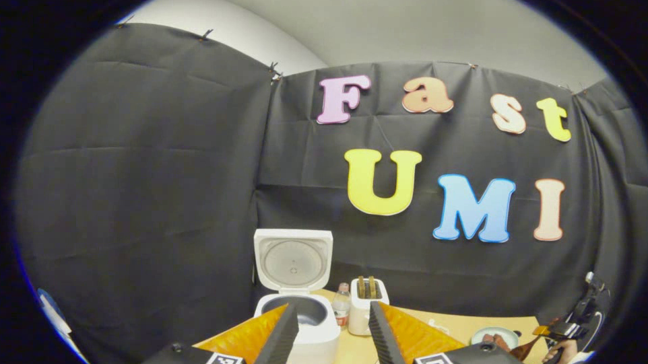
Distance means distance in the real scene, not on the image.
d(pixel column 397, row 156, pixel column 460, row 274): 70.1 centimeters
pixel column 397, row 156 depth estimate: 95.3 centimeters
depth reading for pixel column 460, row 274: 75.0 centimeters
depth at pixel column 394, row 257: 90.9 centimeters
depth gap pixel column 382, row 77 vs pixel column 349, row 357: 59.6 centimeters
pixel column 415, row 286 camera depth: 83.9 centimeters
